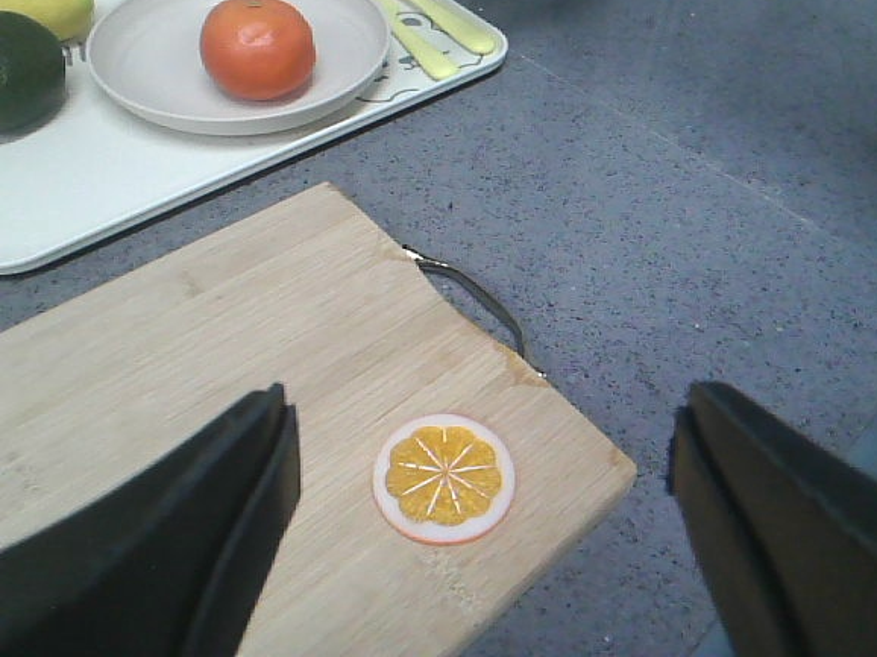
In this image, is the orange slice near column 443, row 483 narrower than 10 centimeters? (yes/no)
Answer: yes
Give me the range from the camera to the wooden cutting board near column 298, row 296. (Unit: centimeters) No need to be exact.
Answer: 37 centimeters
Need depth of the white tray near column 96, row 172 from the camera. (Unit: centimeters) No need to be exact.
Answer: 45 centimeters
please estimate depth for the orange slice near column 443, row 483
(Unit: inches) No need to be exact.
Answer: 12 inches
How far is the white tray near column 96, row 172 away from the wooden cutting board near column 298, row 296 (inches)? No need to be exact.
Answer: 7 inches
